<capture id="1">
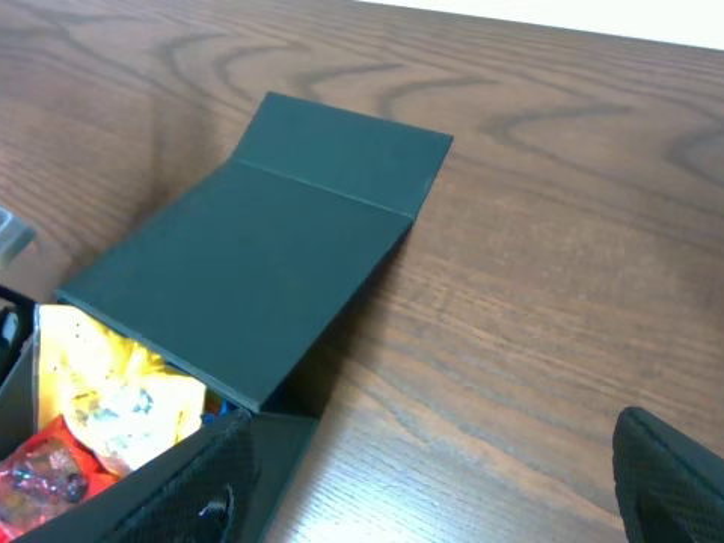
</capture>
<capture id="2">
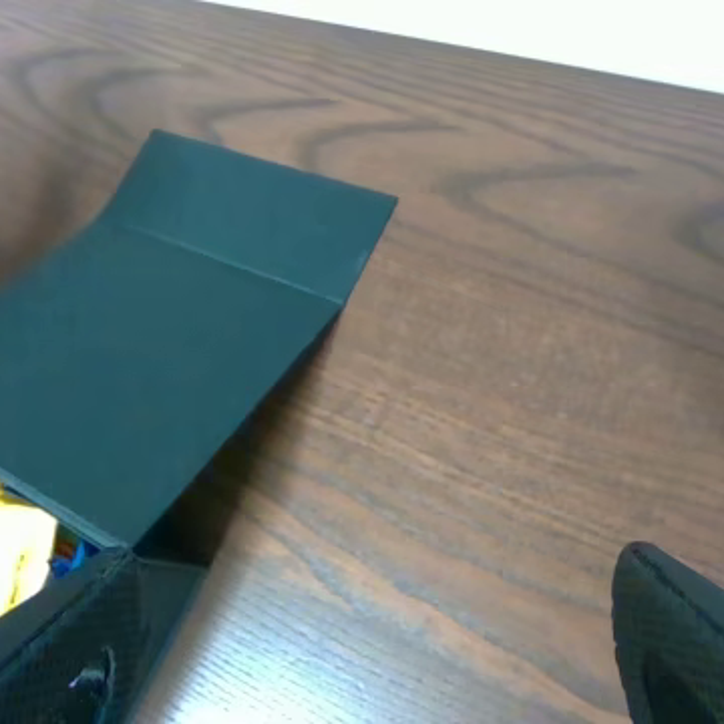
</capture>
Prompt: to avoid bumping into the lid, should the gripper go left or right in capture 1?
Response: Right.

